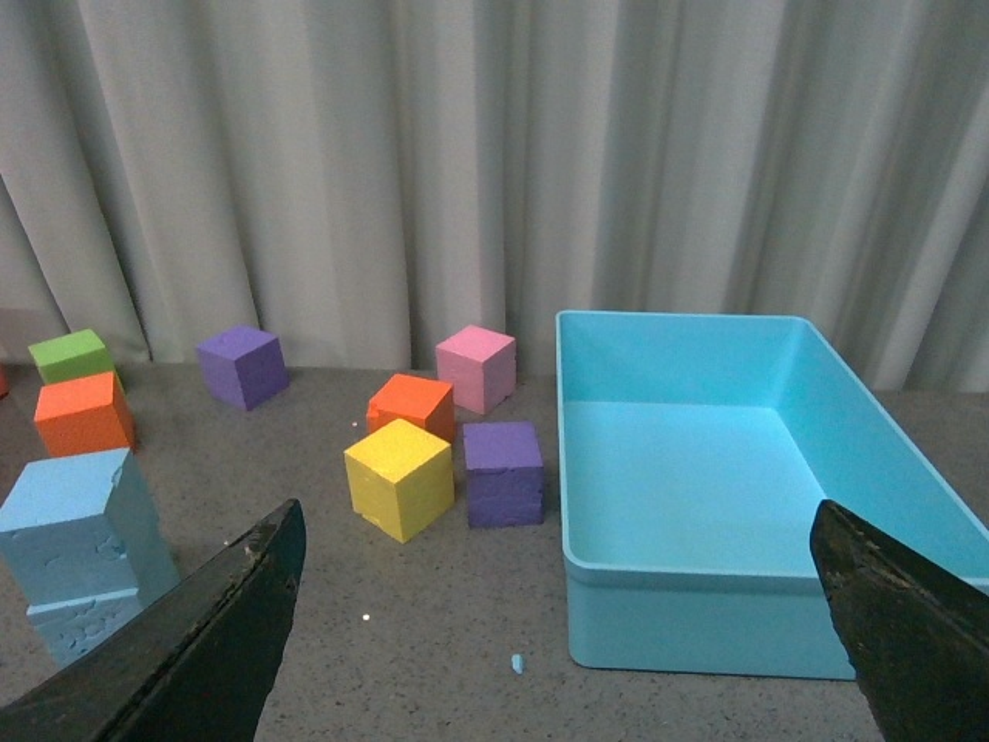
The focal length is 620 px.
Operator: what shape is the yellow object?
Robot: a cube
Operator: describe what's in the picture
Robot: Several coloured blocks sit on a speckled grey surface beside an empty turquoise bin, with a grey curtain behind and two dark gripper fingers in front.
Operator: Up or down relative to the camera picture to get the arm pointing at the large turquoise plastic bin @ (727,517)?
Robot: Down.
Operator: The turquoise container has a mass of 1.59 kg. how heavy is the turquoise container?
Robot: 1.59 kg
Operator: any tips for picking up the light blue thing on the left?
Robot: Grip it gently, since it has a deep crack near the bottom and could break apart.
